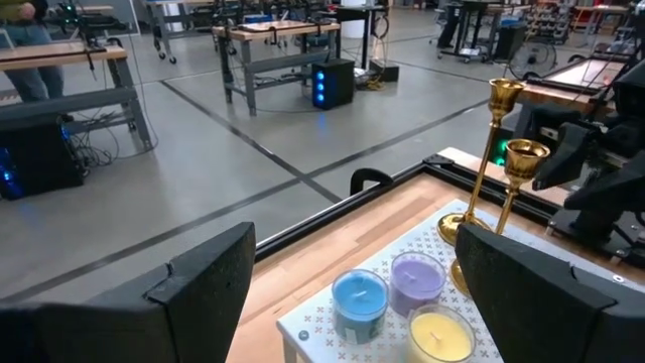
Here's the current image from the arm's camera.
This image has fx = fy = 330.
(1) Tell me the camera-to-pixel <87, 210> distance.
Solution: Approx. 7 feet.
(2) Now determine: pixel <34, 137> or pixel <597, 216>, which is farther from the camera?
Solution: Pixel <34, 137>.
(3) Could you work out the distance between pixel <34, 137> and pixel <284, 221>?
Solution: Approx. 6 feet.
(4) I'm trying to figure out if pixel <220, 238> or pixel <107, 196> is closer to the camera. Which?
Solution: Pixel <220, 238>.
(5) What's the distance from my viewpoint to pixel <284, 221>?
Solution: Approx. 7 feet.
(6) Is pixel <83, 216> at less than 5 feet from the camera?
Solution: No.
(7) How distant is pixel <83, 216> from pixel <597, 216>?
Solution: Approx. 8 feet.
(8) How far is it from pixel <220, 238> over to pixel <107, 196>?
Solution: Approx. 9 feet.
